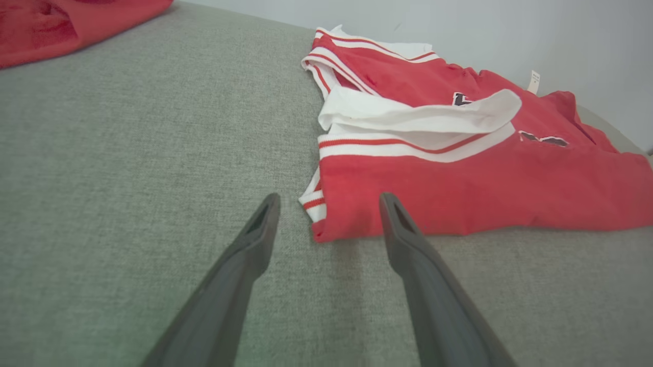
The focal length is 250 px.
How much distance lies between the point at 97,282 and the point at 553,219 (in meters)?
0.251

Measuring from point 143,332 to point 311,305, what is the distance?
0.206 ft

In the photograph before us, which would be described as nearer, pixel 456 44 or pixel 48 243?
pixel 48 243

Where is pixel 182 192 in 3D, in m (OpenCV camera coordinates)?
(-0.068, 0.008, 0.118)

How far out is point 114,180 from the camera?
0.114 m

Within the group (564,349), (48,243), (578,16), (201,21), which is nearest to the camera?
(48,243)

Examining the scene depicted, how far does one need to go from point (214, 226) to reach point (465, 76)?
0.306 metres

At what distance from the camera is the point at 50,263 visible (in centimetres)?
9.0

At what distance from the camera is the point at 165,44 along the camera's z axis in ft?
0.639

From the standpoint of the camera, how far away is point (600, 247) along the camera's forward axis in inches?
6.88

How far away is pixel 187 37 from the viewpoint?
0.209 m

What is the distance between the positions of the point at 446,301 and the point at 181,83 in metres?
0.188

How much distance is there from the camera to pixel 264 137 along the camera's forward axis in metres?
0.150

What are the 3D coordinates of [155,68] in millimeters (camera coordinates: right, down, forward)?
(-118, -76, 170)

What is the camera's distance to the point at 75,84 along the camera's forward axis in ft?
0.472

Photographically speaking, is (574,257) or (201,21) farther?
(201,21)

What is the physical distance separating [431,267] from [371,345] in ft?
0.186

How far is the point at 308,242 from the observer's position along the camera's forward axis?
12.0 cm

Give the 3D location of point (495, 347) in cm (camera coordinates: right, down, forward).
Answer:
(3.6, 3.6, 5.0)

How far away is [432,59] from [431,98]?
103mm

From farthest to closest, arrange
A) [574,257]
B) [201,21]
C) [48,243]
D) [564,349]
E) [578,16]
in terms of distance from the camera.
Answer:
[578,16]
[201,21]
[574,257]
[564,349]
[48,243]

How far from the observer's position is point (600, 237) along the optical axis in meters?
0.181

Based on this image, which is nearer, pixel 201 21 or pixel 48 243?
pixel 48 243
